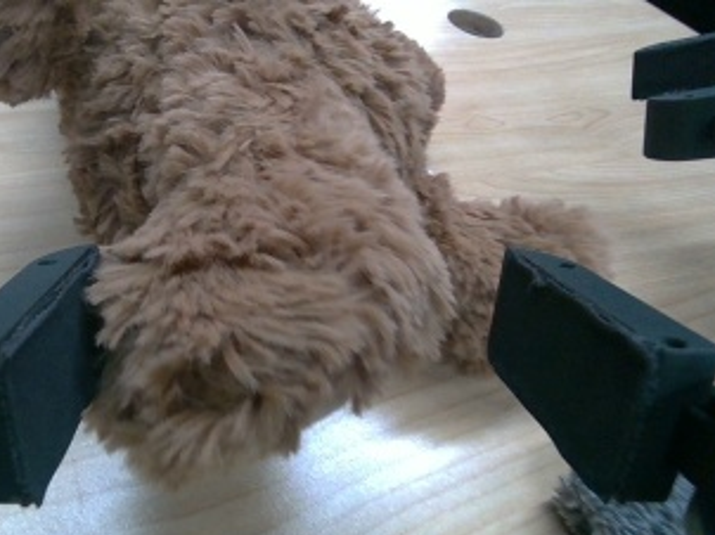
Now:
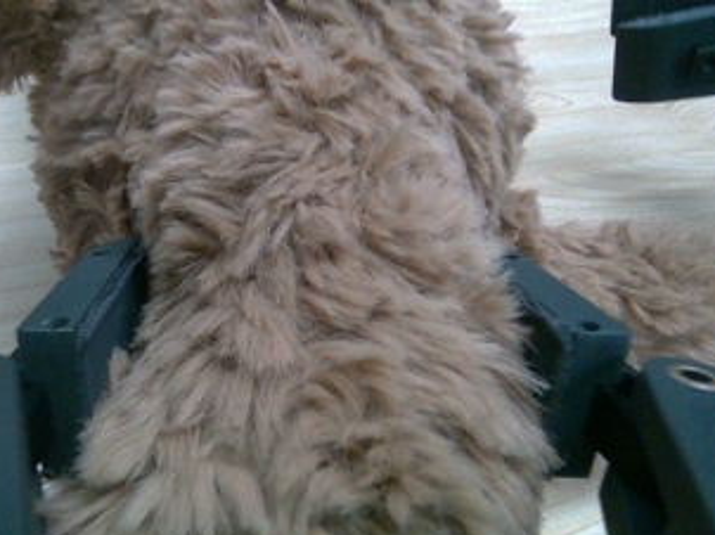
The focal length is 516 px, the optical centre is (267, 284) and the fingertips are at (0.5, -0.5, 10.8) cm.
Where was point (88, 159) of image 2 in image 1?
[110, 136]
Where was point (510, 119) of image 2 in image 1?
[410, 112]
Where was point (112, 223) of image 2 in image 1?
[127, 183]
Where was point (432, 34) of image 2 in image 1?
[348, 50]
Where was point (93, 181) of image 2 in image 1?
[113, 153]
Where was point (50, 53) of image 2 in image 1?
[81, 69]
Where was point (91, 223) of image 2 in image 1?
[109, 189]
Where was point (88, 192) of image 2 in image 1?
[109, 163]
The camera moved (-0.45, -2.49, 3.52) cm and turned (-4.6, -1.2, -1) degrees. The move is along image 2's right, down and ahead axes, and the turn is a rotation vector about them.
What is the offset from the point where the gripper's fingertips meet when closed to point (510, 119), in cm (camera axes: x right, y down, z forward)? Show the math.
Same point in image 1: (410, 112)
Lens distortion: small
With the camera's turn undone = (410, 112) rotated by (4.6, 1.2, 1) degrees = (430, 66)
Parallax in x = 430 - 510 = -80 px
Pixels from centre = 430 - 267 = 163 px
Depth = (focal length * move right - pixels from centre * move ahead) / parallax = (516 * (-0.45) - 163 * 3.52) / (-80) = (-232.2 - 573.76) / (-80) = -805.96 / (-80) = 10.1 cm
Right of the camera = (x - centre x) * depth / focal length = (510 - 267) * 10.1 / 516 = 4.8 cm
Down from the camera = (y - centre y) * depth / focal length = (119 - 284) * 10.1 / 516 = -3.2 cm
From the fingertips = (right, down, depth) - fingertips = (4.8, -3.2, 10.1) - (0.5, -0.5, 10.8) = (4.3, -2.7, -0.7) cm
If I closed now, would that point be between the fingertips? no
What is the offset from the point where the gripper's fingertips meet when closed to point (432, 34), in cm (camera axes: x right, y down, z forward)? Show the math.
Same point in image 1: (348, 50)
Lens distortion: small
With the camera's turn undone = (348, 50) rotated by (4.6, 1.2, 1) degrees = (367, -1)
Parallax in x = 367 - 432 = -65 px
Pixels from centre = 367 - 267 = 100 px
Depth = (focal length * move right - pixels from centre * move ahead) / parallax = (516 * (-0.45) - 100 * 3.52) / (-65) = (-232.2 - 352) / (-65) = -584.2 / (-65) = 9.0 cm
Right of the camera = (x - centre x) * depth / focal length = (432 - 267) * 9.0 / 516 = 2.9 cm
Down from the camera = (y - centre y) * depth / focal length = (34 - 284) * 9.0 / 516 = -4.4 cm
From the fingertips = (right, down, depth) - fingertips = (2.9, -4.4, 9.0) - (0.5, -0.5, 10.8) = (2.4, -3.9, -1.8) cm
If I closed now, would that point be between the fingertips? no
